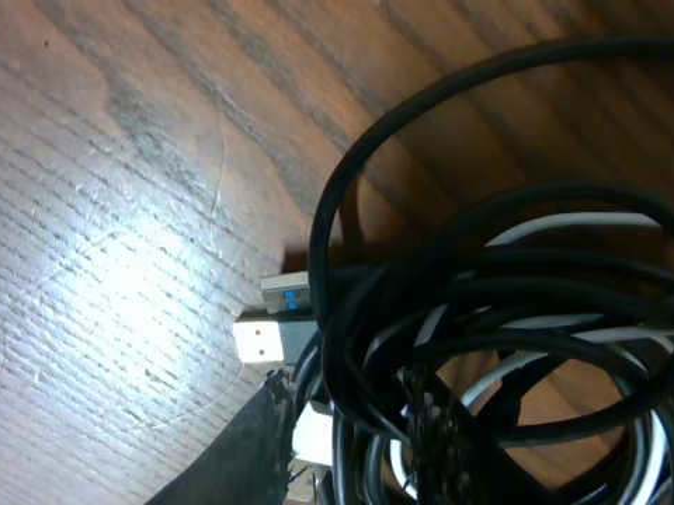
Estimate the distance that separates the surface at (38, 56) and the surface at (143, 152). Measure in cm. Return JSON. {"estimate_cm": 3.1}
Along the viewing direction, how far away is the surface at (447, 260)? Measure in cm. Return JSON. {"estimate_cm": 10.4}
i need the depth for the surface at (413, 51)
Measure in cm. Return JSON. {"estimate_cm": 10.4}
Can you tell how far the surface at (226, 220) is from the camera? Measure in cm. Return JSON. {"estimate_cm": 11.6}
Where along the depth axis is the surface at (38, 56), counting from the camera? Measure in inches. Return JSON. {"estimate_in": 4.1}
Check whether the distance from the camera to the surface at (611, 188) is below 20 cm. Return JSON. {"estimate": true}
